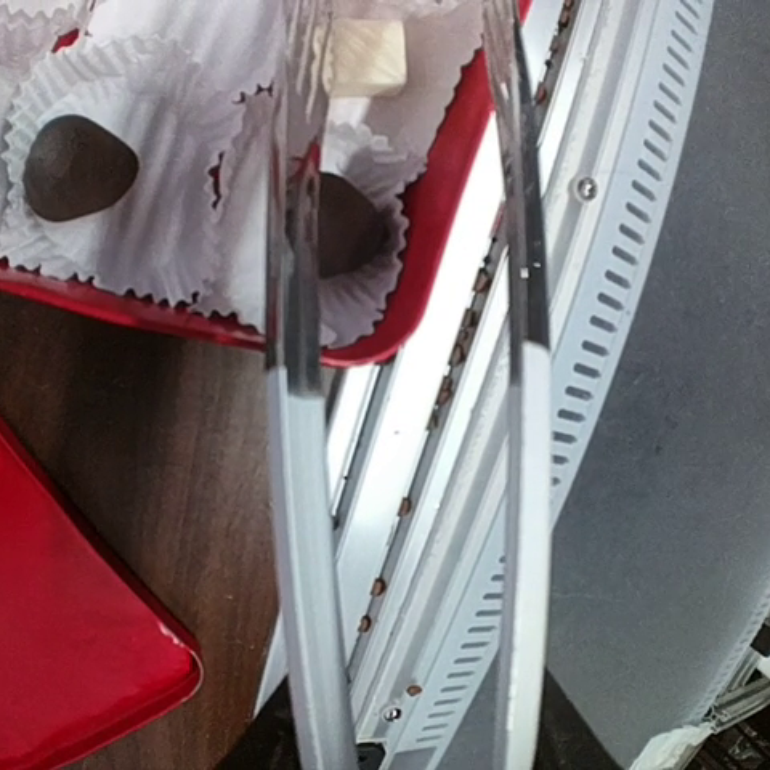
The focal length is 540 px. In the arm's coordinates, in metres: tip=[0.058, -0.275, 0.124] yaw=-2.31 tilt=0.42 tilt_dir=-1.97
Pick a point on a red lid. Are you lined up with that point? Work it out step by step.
Red lid: pixel (32, 653)
Where the gripper would land: (295, 459)
Gap right in the picture ≈ -0.128 m
Gap up in the picture ≈ -0.076 m
Picture right, in the arm's axes = (cos(yaw), sin(yaw)) = (cos(-2.31), sin(-2.31)) = (-0.674, -0.739)
Picture up, in the arm's axes = (-sin(yaw), cos(yaw)) = (0.739, -0.674)
Move = gap right * picture right + gap up * picture up = -0.128 * (-0.674, -0.739) + (-0.076) * (0.739, -0.674) = (0.030, 0.146) m
Goal = tip + move = (0.058, -0.275) + (0.030, 0.146) = (0.088, -0.129) m
Distance to move = sqrt(0.030^2 + 0.146^2) = 0.149 m
Lined up (within 0.02 m)? 0.149 >= 0.02, so no
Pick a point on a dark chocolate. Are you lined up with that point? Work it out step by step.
Dark chocolate: pixel (79, 169)
Where the gripper would land: (295, 459)
Gap right in the picture ≈ -0.065 m
Gap up in the picture ≈ 0.105 m
Picture right, in the arm's axes = (cos(yaw), sin(yaw)) = (cos(-2.31), sin(-2.31)) = (-0.674, -0.739)
Picture up, in the arm's axes = (-sin(yaw), cos(yaw)) = (0.739, -0.674)
Move = gap right * picture right + gap up * picture up = -0.065 * (-0.674, -0.739) + 0.105 * (0.739, -0.674) = (0.121, -0.023) m
Goal = tip + move = (0.058, -0.275) + (0.121, -0.023) = (0.179, -0.298) m
Distance to move = sqrt(0.121^2 + (-0.023)^2) = 0.123 m
Lined up (within 0.02 m)? 0.123 >= 0.02, so no
